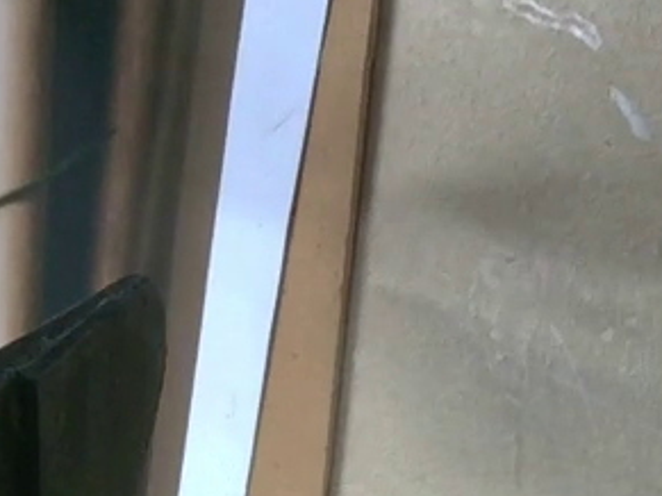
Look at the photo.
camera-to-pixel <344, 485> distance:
202 millimeters
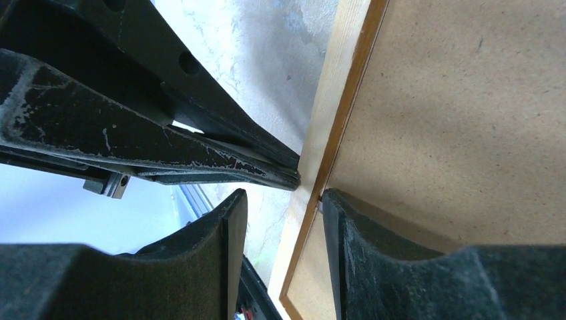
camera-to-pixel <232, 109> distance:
125 millimeters
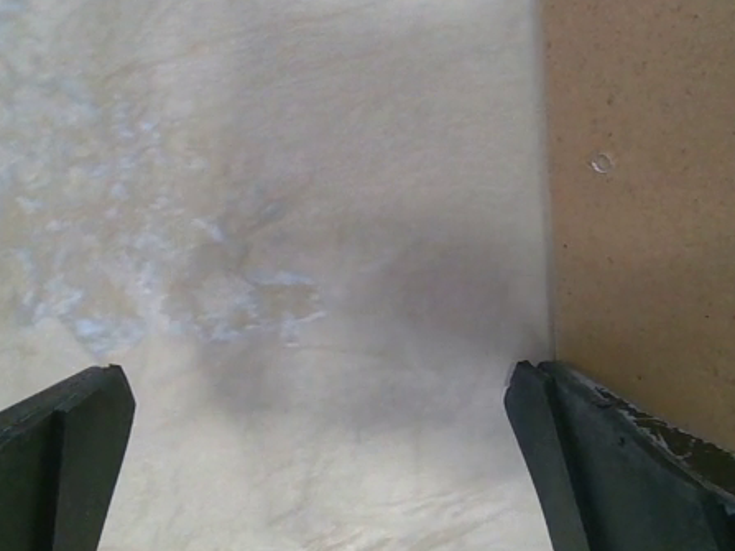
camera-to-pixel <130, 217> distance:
165 millimeters
